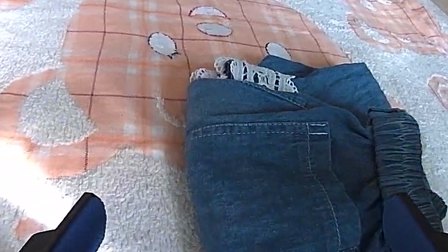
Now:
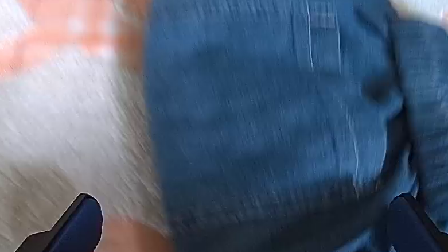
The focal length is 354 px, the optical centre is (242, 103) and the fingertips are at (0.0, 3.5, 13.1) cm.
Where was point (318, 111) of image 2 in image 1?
[313, 206]
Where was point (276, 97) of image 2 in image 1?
[284, 195]
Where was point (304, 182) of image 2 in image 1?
out of view
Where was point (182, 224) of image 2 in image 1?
out of view
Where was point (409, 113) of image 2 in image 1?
[380, 202]
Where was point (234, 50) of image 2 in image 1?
[253, 158]
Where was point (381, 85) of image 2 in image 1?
[362, 180]
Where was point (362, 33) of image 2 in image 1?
[349, 139]
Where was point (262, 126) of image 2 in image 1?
[275, 217]
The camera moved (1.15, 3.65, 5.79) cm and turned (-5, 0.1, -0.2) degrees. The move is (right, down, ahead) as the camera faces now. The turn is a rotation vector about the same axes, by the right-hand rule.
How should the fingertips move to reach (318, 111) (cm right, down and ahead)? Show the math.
Match in image 1: (313, 206)
Lens distortion: too large to triangulate
Depth by eye ≈ 12.6 cm
Right of the camera = (x - centre x) * depth / focal length = (318 - 242) * 12.6 / 354 = 2.7 cm
Down from the camera = (y - centre y) * depth / focal length = (111 - 103) * 12.6 / 354 = 0.3 cm
Offset = (right, down, depth) - fingertips = (2.7, 0.3, 12.6) - (0.0, 3.5, 13.1) = (2.7, -3.2, -0.5) cm
Would the fingertips close on that exact spot? no
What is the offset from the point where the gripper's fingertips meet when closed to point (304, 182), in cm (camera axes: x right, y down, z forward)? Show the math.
Match in image 1: out of view, so can't triangulate
Depth by eye ≈ 11.3 cm
Right of the camera = (x - centre x) * depth / focal length = (304 - 242) * 11.3 / 354 = 2.0 cm
Down from the camera = (y - centre y) * depth / focal length = (182 - 103) * 11.3 / 354 = 2.5 cm
Offset = (right, down, depth) - fingertips = (2.0, 2.5, 11.3) - (0.0, 3.5, 13.1) = (2.0, -1.0, -1.8) cm
Would the fingertips close on that exact spot? maybe
